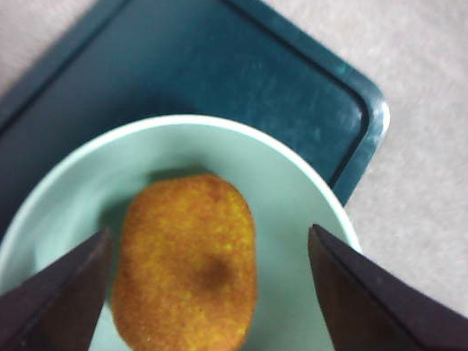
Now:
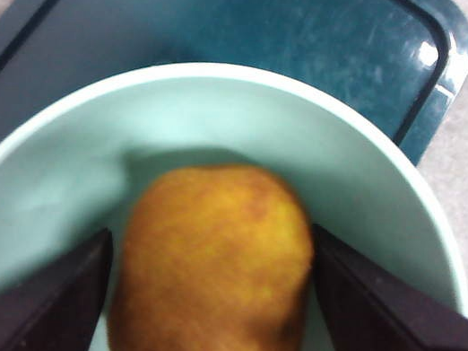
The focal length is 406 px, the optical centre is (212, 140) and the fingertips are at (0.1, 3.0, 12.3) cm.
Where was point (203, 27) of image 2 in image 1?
[186, 89]
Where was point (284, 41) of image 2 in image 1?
[248, 104]
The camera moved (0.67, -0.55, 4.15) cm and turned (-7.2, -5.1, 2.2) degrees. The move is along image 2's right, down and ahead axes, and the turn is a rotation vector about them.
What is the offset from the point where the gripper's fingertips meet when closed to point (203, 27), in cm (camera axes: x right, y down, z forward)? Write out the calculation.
Same point in image 1: (186, 89)
Lens distortion: small, but the point shifts too little to triangulate reliably
Depth by eye: about 16.5 cm
Right of the camera = (x - centre x) * depth / focal length = (203 - 212) * 16.5 / 406 = -0.4 cm
Down from the camera = (y - centre y) * depth / focal length = (27 - 140) * 16.5 / 406 = -4.6 cm
Offset = (right, down, depth) - fingertips = (-0.4, -4.6, 16.5) - (0.1, 3.0, 12.3) = (-0.5, -7.6, 4.2) cm
Between the fingers? no
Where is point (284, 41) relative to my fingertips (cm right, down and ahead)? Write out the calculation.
Same point in image 1: (248, 104)
Lens distortion: small
Corrected for the turn = (248, 104) rotated by (7.2, 5.1, -2.2) degrees = (283, 49)
Parallax in y = 49 - 41 = 8 px, too small to triangulate
Depth by eye: about 16.6 cm
Right of the camera = (x - centre x) * depth / focal length = (284 - 212) * 16.6 / 406 = 2.9 cm
Down from the camera = (y - centre y) * depth / focal length = (41 - 140) * 16.6 / 406 = -4.0 cm
Offset = (right, down, depth) - fingertips = (2.9, -4.0, 16.6) - (0.1, 3.0, 12.3) = (2.8, -7.0, 4.3) cm
Between the fingers? no
